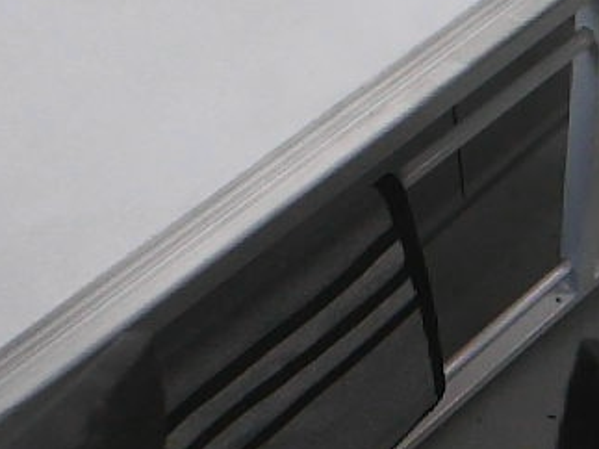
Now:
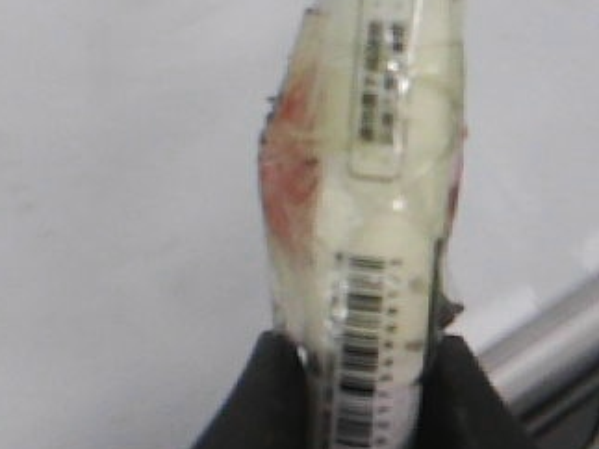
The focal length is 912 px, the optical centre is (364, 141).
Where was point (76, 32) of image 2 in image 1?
out of view
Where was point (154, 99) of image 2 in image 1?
out of view
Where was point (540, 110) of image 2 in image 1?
out of view
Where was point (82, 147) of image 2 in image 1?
out of view
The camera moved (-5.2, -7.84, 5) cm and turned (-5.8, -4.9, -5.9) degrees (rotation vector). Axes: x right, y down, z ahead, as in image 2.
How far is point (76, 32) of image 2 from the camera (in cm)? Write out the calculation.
Match in image 1: out of view, so can't triangulate
Depth ≈ 20.0 cm
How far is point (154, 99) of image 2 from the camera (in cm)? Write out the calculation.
Match in image 1: out of view, so can't triangulate
Depth ≈ 21.0 cm
